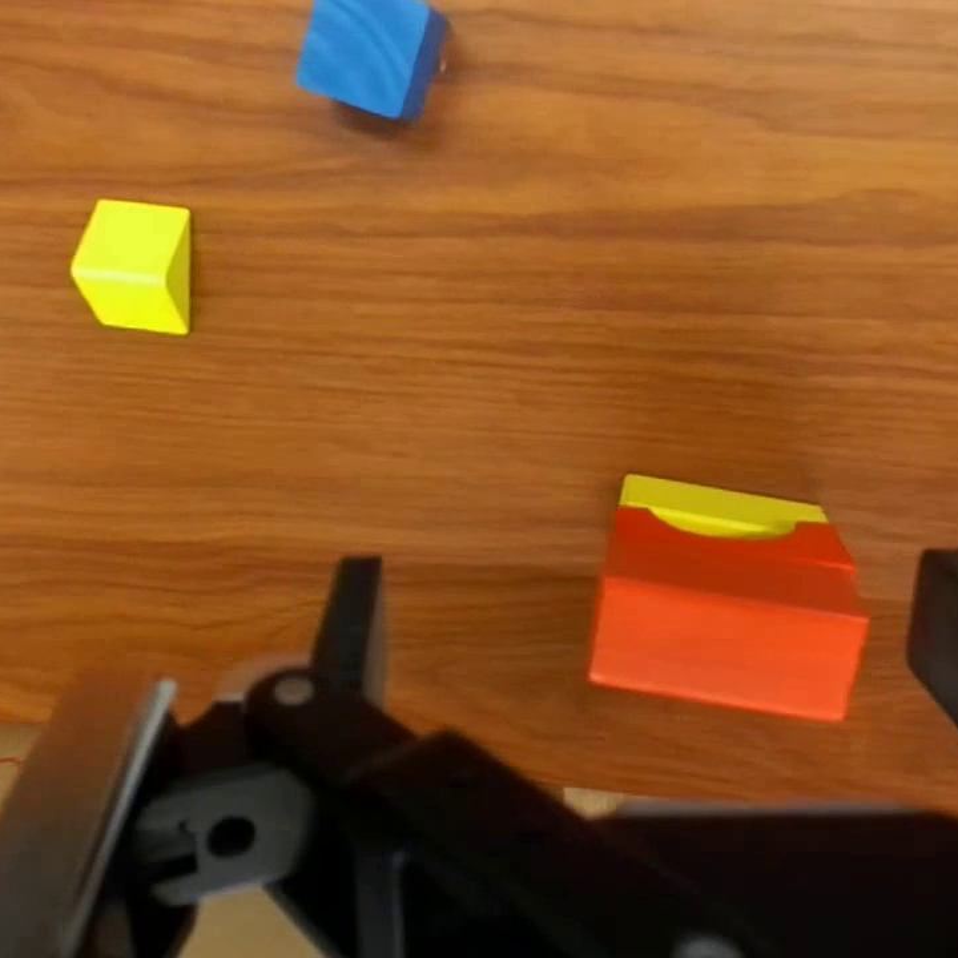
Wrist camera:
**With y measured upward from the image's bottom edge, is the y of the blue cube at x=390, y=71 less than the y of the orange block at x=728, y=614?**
no

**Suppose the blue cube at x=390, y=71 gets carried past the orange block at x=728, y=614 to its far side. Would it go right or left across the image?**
right

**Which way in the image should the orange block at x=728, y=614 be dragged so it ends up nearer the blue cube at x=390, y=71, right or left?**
left

